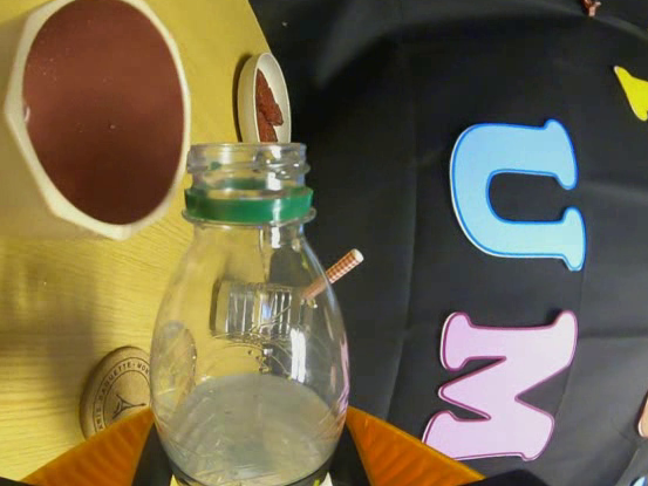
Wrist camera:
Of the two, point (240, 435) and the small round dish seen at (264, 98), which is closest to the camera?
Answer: Pretty sure it's point (240, 435).
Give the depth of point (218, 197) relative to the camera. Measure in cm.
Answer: Its depth is about 8.7 centimeters.
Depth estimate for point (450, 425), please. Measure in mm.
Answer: It's roughly 601 millimeters from the lens.
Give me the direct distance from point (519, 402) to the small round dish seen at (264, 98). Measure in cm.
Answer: roughly 74.8 centimeters
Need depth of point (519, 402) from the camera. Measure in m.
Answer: About 0.597 meters from the camera.
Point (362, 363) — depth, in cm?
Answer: It's 63.8 centimeters away.
